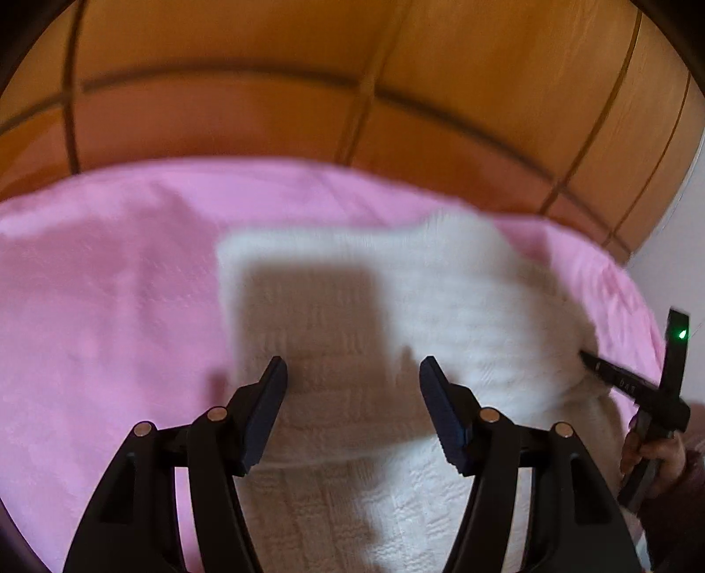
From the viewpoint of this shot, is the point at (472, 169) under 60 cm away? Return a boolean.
true
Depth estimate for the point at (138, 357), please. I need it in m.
0.13 m
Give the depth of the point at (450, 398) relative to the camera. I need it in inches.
3 in
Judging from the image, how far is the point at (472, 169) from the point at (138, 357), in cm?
42 cm
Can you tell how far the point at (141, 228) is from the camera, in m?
0.18 m
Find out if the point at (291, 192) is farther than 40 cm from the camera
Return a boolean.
false
